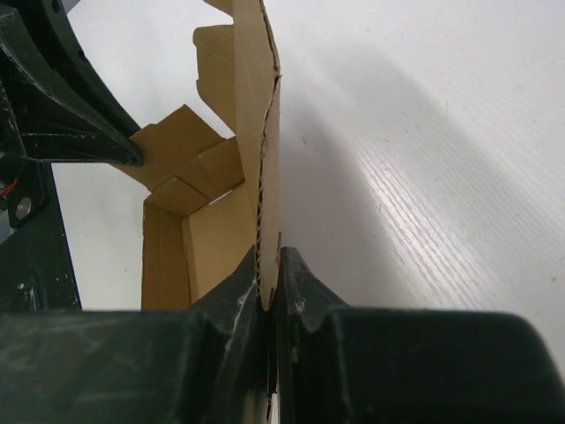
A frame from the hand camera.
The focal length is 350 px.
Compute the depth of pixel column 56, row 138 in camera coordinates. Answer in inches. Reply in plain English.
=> Pixel column 56, row 138 sits about 9.3 inches away.
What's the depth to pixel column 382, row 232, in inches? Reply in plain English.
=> I'd say 10.5 inches.
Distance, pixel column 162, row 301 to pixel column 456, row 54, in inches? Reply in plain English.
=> Just about 12.1 inches.
